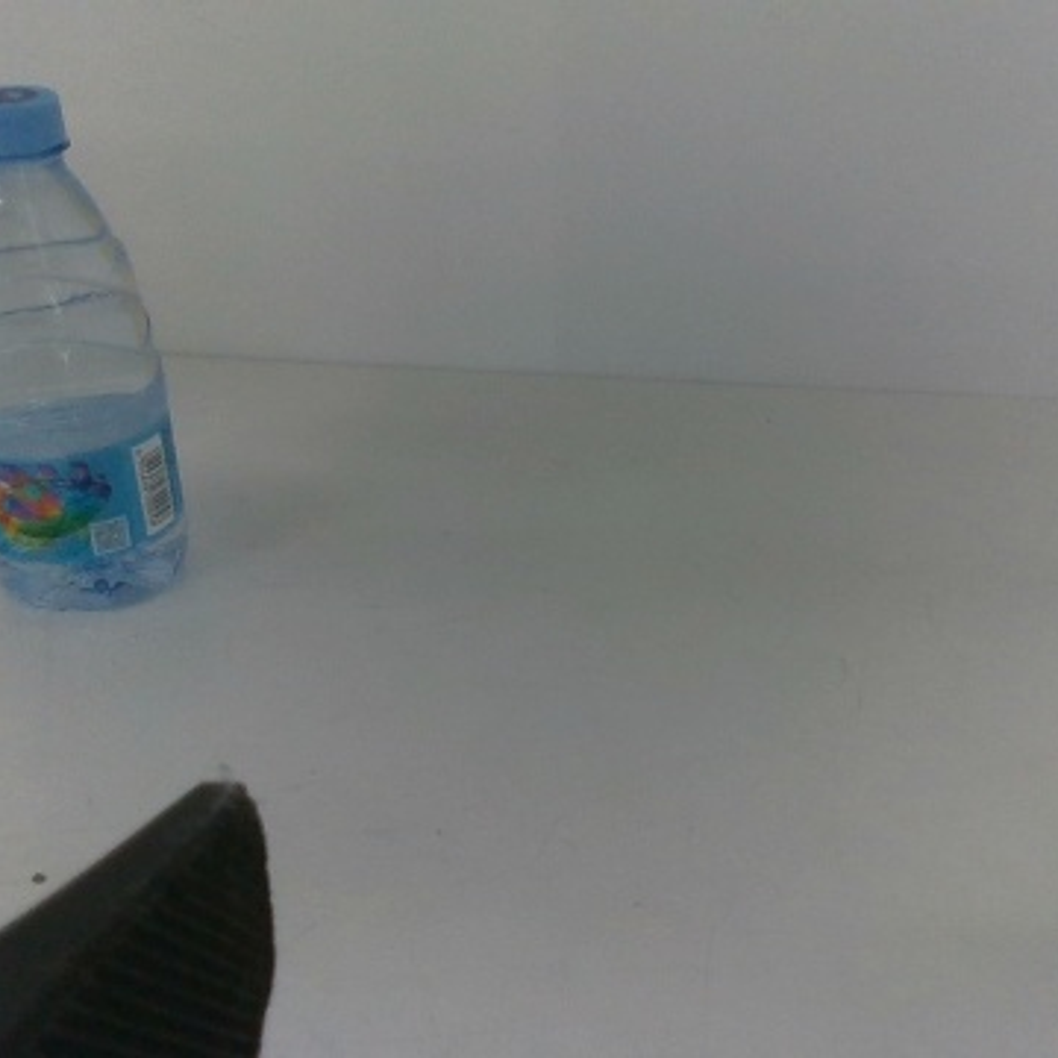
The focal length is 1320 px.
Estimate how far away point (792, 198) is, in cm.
58.8
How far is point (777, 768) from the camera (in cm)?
38.5
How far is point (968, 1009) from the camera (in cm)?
30.9
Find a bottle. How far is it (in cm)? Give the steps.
Pixel: (54, 362)
Edges: (9, 87), (90, 607)
Span in pixels = sqrt((90 - 9)^2 + (607 - 87)^2) = 526 px
Actual span: about 16.3 cm
Distance = focal length * actual span / span in pixels = 1320 * 16.3 / 526 = 40.9 cm
